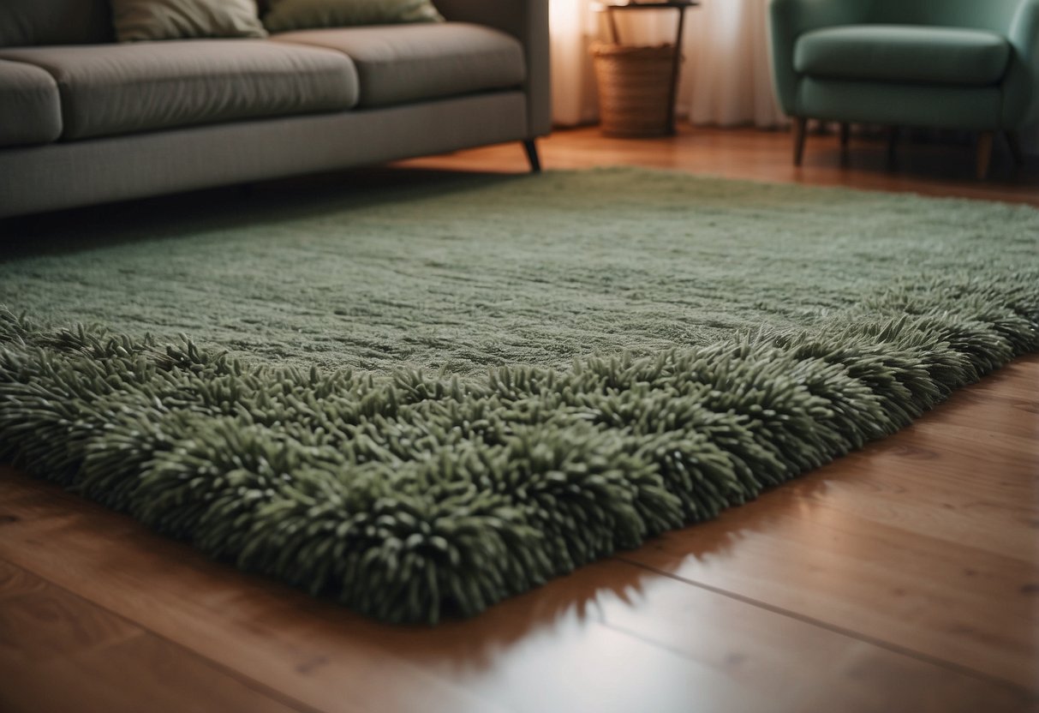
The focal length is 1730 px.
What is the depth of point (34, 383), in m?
3.46
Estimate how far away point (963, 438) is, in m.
3.43
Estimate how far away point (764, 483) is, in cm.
331.4
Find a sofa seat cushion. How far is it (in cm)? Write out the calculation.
Location: (420, 59)
Opposite edges: (271, 37), (522, 66)
Span in the image = √((522 - 271)² + (66 - 37)²) = 253 px
True span ≈ 72.9 cm
Distance = focal length × true span / span in the image = 1730 × 72.9 / 253 = 498.5 cm
